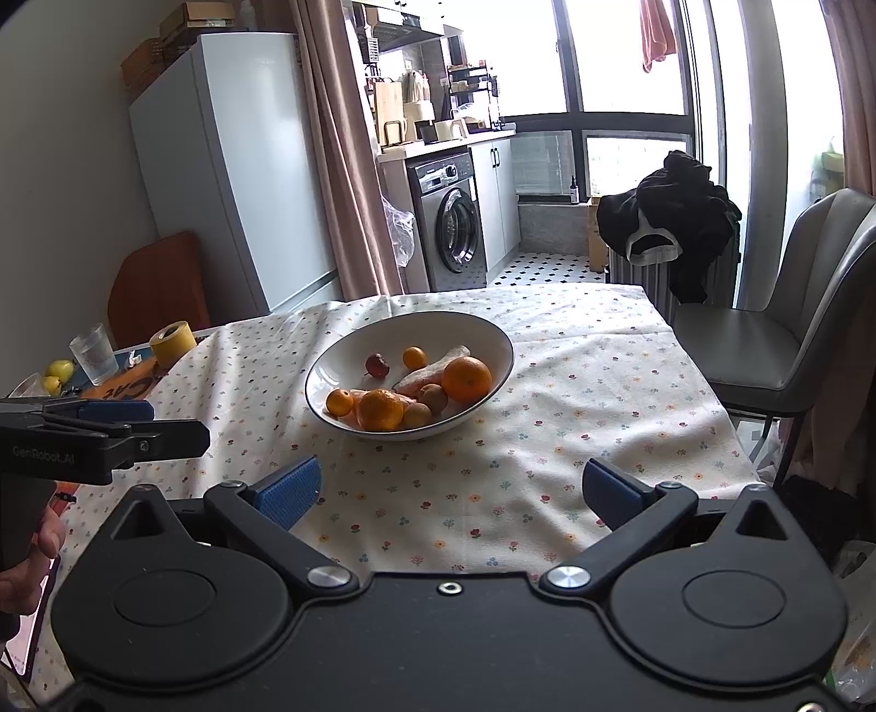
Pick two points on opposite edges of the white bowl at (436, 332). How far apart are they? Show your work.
Real size ≈ 20.1 cm
Opposite edges: (308, 405), (512, 348)
Size in pixels = sqrt((512 - 308)^2 + (405 - 348)^2) = 212 px
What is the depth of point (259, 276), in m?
1.064
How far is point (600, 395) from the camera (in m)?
0.367
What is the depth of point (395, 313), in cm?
58.5
